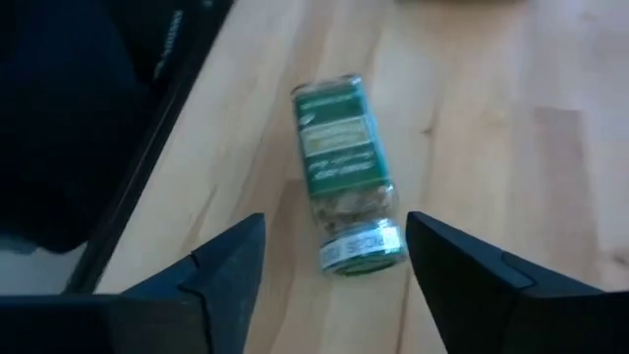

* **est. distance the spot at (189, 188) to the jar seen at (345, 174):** 118 mm.
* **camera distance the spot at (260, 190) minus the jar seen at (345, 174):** 50 mm.
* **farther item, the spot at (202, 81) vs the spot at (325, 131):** The spot at (202, 81).
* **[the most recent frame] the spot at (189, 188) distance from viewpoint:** 219 mm.
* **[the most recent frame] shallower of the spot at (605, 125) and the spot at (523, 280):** The spot at (523, 280).
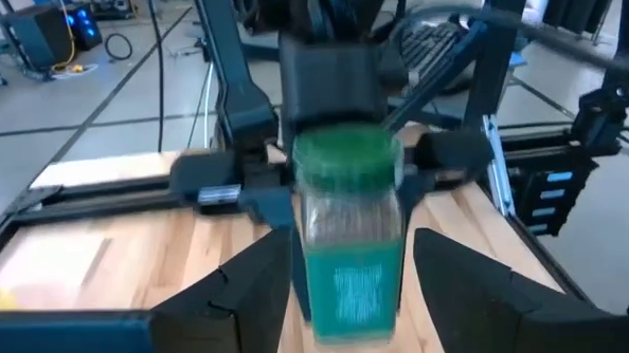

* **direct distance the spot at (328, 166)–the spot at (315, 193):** 13 mm.
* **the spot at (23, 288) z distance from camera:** 438 mm.
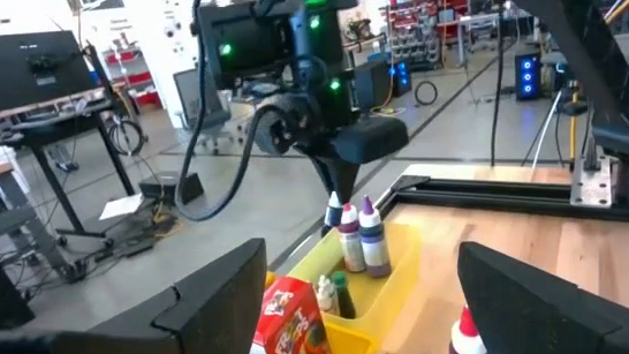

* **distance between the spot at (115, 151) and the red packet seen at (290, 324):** 3255 mm.
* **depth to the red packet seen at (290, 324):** 316 mm.
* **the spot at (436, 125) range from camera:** 3766 mm.
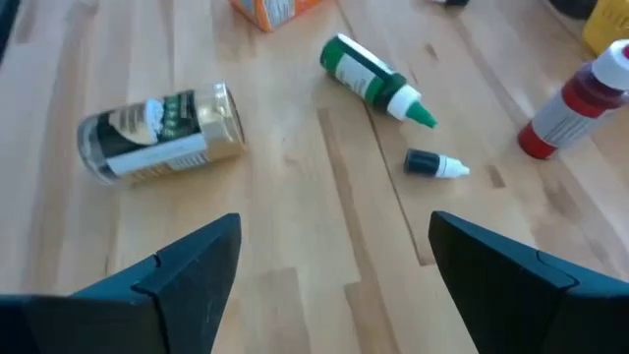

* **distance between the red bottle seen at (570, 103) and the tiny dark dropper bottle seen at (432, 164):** 96 mm.
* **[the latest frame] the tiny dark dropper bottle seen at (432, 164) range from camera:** 244 mm.
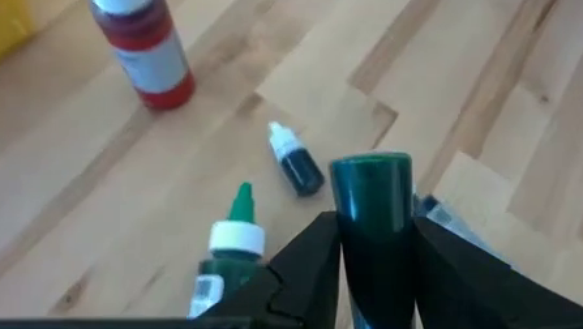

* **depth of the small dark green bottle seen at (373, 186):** 92 mm.
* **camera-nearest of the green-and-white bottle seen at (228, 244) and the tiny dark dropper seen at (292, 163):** The green-and-white bottle.
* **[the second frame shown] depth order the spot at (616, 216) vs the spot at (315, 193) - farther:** The spot at (616, 216).
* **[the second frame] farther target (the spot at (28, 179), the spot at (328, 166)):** The spot at (28, 179).
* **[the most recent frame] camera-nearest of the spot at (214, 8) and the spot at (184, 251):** The spot at (184, 251).
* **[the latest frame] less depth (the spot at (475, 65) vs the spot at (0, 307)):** The spot at (0, 307).
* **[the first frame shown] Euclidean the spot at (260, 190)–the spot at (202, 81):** 114 mm.
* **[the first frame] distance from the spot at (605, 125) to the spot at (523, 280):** 199 mm.
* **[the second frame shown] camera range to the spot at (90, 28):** 4146 mm.
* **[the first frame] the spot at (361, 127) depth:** 170 mm.
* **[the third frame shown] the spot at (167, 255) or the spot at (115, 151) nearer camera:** The spot at (167, 255).
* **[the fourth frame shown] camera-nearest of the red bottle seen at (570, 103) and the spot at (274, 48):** The red bottle seen at (570, 103).
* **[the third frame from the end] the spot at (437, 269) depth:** 500 mm.
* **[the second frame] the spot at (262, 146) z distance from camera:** 504 mm.
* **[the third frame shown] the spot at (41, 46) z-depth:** 2508 mm.
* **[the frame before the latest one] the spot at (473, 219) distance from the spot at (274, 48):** 247 mm.
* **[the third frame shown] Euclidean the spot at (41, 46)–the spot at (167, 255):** 1582 mm.
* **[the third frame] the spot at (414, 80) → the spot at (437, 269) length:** 5527 mm.
